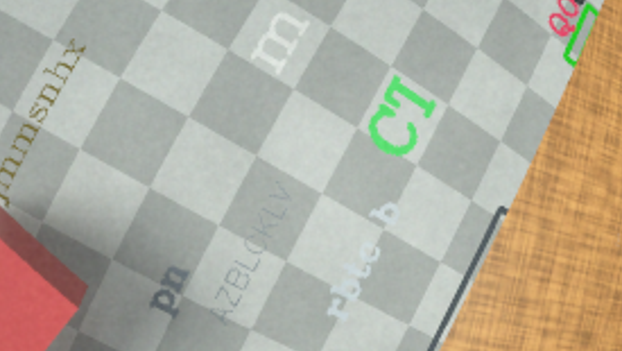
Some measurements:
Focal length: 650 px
the point at x=329, y=202 z-depth:
0.244 m
the point at x=374, y=304 depth (from camera):
0.248 m
the point at x=297, y=349 z distance from camera:
0.239 m
Distance (the point at x=297, y=349, the point at x=218, y=347):
0.030 m
Euclidean distance the point at x=41, y=150 to the point at x=374, y=304:
0.137 m
the point at x=41, y=150 distance from viewpoint:
0.216 m
the point at x=218, y=347 camera range:
0.231 m
